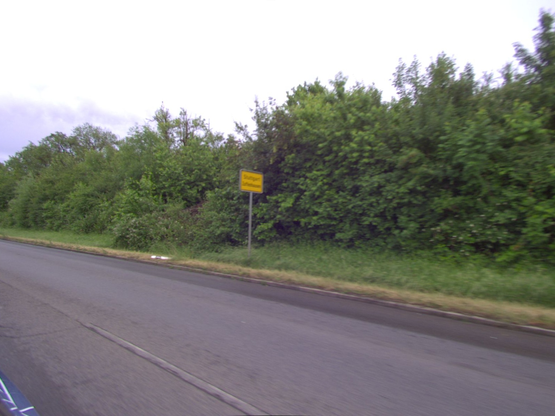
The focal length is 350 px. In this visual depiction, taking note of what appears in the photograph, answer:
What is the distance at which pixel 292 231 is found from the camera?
13563 millimetres

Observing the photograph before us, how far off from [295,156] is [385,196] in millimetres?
3610

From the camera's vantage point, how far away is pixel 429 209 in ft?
34.5

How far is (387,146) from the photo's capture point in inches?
429

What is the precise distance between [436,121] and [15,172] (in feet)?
199

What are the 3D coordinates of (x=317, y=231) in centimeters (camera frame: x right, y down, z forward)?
(148, 85, 1287)

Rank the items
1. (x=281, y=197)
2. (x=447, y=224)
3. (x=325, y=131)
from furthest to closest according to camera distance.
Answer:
(x=281, y=197) > (x=325, y=131) > (x=447, y=224)

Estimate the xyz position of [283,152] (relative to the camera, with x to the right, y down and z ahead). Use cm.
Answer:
(22, -198, 1272)

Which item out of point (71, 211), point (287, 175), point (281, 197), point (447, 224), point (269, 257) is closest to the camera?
point (447, 224)

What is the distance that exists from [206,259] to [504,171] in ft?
30.3

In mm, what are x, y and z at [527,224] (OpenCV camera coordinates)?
(6341, 405, 8879)

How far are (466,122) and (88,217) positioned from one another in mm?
25130

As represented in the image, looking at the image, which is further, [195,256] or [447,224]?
[195,256]

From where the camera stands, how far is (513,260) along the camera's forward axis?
8627 millimetres

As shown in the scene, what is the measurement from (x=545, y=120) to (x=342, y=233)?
6.87m

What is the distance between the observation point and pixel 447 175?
10327 mm

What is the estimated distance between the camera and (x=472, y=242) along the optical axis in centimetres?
940

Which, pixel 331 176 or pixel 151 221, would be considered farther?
pixel 151 221

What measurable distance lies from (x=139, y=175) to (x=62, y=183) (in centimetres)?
1458

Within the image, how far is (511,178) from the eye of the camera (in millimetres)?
9238

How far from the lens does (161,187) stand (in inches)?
816

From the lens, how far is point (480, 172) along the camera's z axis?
9259 mm

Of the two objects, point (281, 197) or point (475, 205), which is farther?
point (281, 197)
